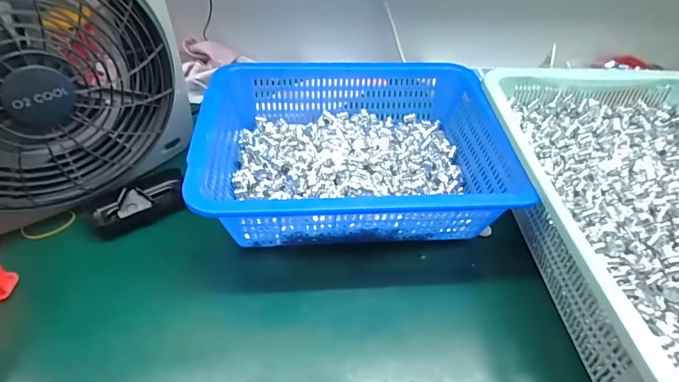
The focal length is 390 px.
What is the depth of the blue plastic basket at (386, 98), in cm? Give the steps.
Endpoints: (183, 196), (538, 196)
Physical size ≈ 42.7 cm
Apparent size = 538 - 183 = 355 px
Distance from the camera = focal length × physical size / apparent size = 390 × 42.7 / 355 = 46.9 cm
